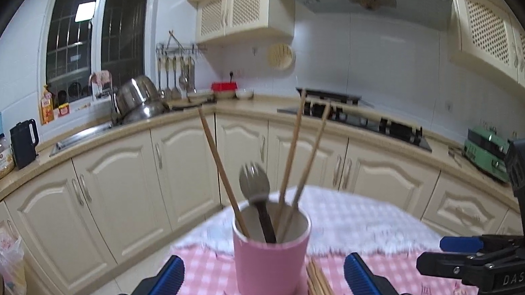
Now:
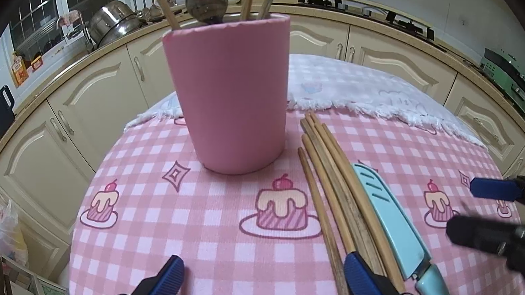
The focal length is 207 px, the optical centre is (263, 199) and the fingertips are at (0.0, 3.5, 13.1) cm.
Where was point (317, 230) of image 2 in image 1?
out of view
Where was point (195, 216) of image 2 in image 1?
out of view
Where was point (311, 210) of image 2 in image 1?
out of view
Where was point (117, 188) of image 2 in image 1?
out of view
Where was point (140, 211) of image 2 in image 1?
out of view
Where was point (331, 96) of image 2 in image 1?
[330, 241]
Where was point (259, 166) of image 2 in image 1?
out of view
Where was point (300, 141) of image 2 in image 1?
[306, 284]
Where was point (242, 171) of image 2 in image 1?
out of view
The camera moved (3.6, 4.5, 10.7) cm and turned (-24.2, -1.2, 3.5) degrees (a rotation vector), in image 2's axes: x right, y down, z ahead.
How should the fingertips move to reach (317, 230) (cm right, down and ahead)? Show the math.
Same point in image 1: out of view, so can't triangulate
Depth by eye ≈ 13.0 cm
Right of the camera ≈ 3.5 cm
Down from the camera ≈ 2.1 cm
From the fingertips = (right, down, depth) - fingertips = (3.5, 2.1, 13.0) - (0.0, 3.5, 13.1) = (3.5, -1.4, -0.1) cm
Between the fingers? maybe
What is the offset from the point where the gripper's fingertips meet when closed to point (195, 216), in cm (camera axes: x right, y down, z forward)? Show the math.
Same point in image 1: out of view, so can't triangulate
Depth by eye ≈ 13.8 cm
Right of the camera ≈ -4.8 cm
Down from the camera ≈ 1.2 cm
From the fingertips = (right, down, depth) - fingertips = (-4.8, 1.2, 13.8) - (0.0, 3.5, 13.1) = (-4.8, -2.3, 0.7) cm
Between the fingers? no
